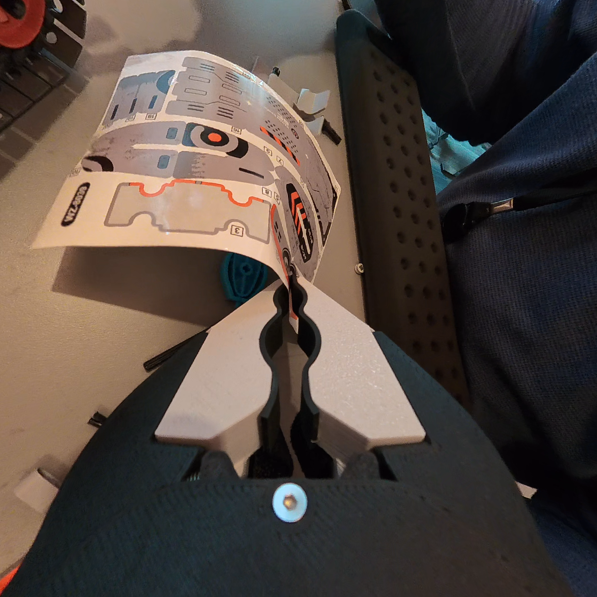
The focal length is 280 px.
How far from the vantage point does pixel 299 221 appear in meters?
0.143

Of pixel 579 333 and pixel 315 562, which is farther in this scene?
pixel 579 333

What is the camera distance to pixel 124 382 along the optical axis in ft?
0.402

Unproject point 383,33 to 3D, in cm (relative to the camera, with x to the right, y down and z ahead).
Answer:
(8.0, -24.9, 27.6)

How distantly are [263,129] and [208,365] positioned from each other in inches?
4.57

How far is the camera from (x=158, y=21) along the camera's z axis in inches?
6.71

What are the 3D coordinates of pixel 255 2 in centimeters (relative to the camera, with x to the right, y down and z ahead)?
(-3.3, -22.3, 22.0)

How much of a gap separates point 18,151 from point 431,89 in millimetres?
352

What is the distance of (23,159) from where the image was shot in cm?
12.0

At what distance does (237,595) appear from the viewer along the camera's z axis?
0.124 ft

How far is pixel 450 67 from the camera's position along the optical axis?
28.1cm

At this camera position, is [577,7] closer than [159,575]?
No

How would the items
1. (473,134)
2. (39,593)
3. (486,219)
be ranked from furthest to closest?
(473,134)
(486,219)
(39,593)

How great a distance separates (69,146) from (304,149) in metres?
0.115

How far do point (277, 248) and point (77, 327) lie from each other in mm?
93

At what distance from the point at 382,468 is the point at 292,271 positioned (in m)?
0.091

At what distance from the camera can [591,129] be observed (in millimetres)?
199

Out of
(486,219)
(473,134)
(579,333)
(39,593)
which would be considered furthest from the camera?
(473,134)

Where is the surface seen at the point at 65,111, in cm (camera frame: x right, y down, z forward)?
(-11.0, -8.8, 13.3)

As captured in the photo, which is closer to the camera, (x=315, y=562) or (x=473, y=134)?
(x=315, y=562)

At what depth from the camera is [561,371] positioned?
0.197 m

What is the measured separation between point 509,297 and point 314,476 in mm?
194

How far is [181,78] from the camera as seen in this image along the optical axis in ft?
0.433
